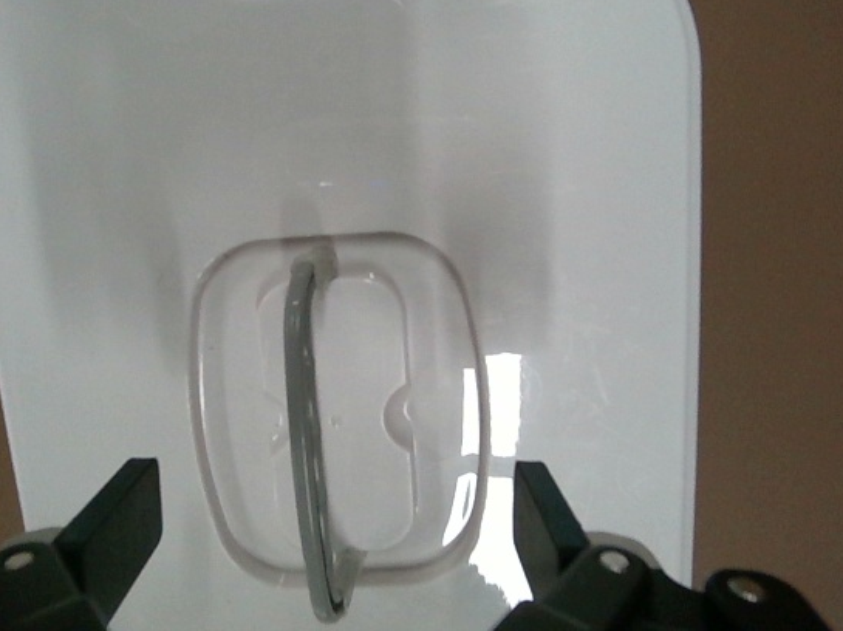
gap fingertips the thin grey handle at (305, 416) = 1.2 in
